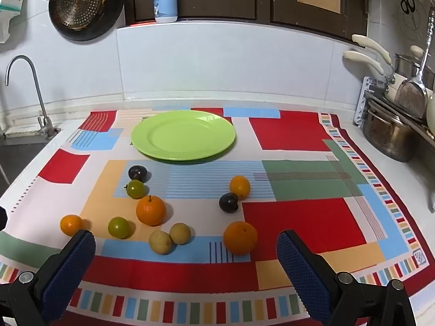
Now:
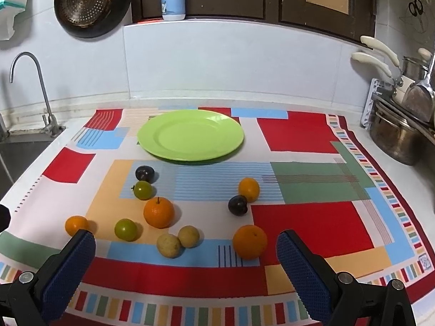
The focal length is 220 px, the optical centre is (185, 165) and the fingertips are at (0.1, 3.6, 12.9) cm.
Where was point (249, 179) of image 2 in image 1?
[240, 177]
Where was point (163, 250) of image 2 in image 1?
[155, 246]
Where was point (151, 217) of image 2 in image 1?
[143, 215]
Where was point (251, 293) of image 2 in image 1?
[242, 288]
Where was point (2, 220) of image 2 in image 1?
out of view
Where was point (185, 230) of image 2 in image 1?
[176, 227]
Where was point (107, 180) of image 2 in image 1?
[101, 180]
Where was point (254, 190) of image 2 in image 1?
[245, 188]
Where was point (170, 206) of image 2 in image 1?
[162, 204]
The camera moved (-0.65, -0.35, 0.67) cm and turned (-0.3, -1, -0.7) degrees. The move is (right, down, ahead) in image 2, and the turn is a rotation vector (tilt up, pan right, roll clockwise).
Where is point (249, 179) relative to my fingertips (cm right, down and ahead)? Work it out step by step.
In image 1: (240, 177)
Lens distortion: small
Corrected for the turn = (240, 177) rotated by (0.3, 1, 0.7) degrees = (244, 177)
Shift in x = 244 - 249 = -5 px, too small to triangulate
Depth by eye ≈ 30.6 cm
Right of the camera ≈ 9.1 cm
Down from the camera ≈ 2.1 cm
Offset = (right, down, depth) - fingertips = (9.1, 2.1, 30.6) - (0.1, 3.6, 12.9) = (9.0, -1.5, 17.7) cm
Is that point where the fingertips would close? no
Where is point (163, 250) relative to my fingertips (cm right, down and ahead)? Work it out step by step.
In image 1: (155, 246)
Lens distortion: small
Corrected for the turn = (155, 246) rotated by (0.3, 1, 0.7) degrees = (158, 244)
Shift in y = 244 - 250 = -6 px, too small to triangulate
Depth by eye ≈ 23.0 cm
Right of the camera ≈ -2.4 cm
Down from the camera ≈ 9.4 cm
Offset = (right, down, depth) - fingertips = (-2.4, 9.4, 23.0) - (0.1, 3.6, 12.9) = (-2.5, 5.8, 10.1) cm
Is that point where the fingertips would close? no
